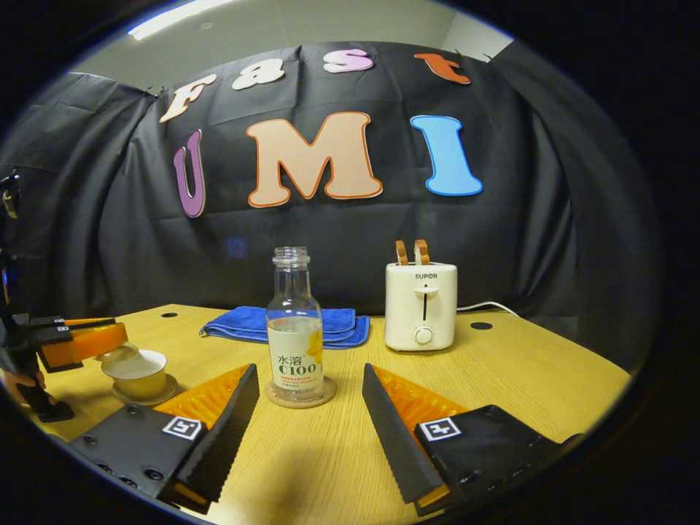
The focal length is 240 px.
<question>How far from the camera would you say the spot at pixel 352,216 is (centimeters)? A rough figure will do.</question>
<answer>Looking through the camera, the spot at pixel 352,216 is about 59 centimeters away.</answer>
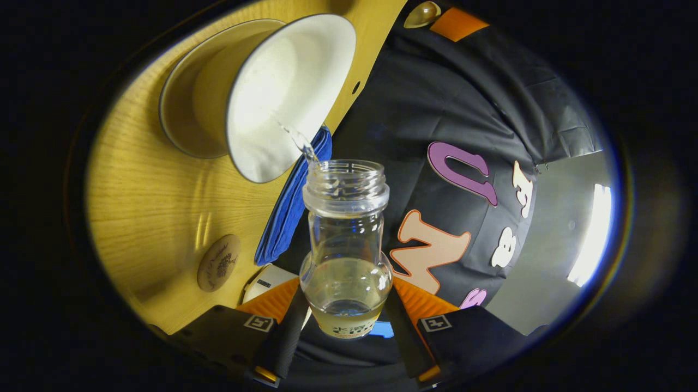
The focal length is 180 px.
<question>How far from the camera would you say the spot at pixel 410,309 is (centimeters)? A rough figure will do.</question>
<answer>Looking through the camera, the spot at pixel 410,309 is about 8 centimeters away.</answer>
